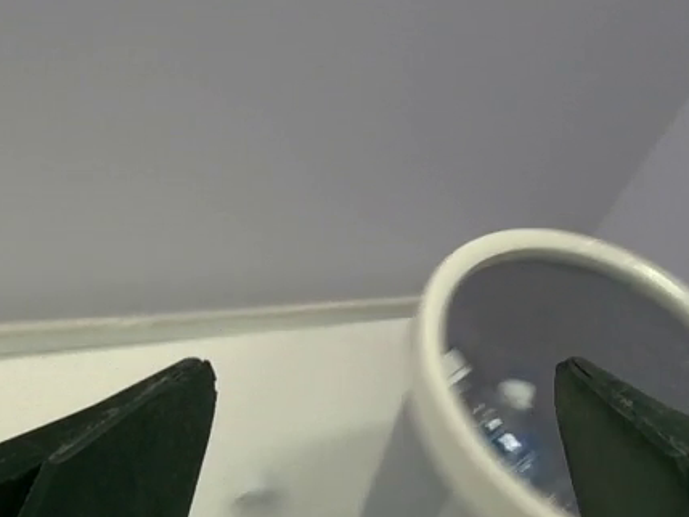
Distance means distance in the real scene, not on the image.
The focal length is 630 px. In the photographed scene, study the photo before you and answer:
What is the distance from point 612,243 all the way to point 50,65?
630 millimetres

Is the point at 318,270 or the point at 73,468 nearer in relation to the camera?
the point at 73,468

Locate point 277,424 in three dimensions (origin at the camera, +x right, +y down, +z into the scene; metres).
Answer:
(-0.065, 0.161, 0.606)

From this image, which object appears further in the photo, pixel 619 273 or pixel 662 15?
pixel 662 15

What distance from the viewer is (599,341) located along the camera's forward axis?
1.588 feet

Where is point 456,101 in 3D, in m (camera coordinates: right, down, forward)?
(0.105, -0.145, 0.586)

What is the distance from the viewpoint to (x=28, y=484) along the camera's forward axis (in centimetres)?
8.4

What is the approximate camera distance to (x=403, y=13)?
0.510 metres

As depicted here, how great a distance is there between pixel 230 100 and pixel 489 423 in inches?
12.76

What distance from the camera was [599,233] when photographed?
79.0cm

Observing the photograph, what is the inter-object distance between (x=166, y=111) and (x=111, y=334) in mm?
250

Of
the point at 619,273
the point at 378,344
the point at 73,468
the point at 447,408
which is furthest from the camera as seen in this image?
the point at 378,344

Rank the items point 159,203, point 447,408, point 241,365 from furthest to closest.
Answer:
point 241,365, point 159,203, point 447,408

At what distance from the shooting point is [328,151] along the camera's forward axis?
58.6 centimetres

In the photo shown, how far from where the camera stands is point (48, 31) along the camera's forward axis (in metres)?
0.450

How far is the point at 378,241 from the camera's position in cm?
68.9

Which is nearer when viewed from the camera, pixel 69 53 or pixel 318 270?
pixel 69 53

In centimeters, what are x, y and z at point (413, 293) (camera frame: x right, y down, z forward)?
(8.5, 4.3, 76.7)

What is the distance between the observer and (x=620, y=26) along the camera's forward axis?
57.3cm

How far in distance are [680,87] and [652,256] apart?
0.618 feet

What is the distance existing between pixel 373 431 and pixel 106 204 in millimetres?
324

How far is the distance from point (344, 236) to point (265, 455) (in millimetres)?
235

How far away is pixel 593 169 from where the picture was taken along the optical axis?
704 millimetres
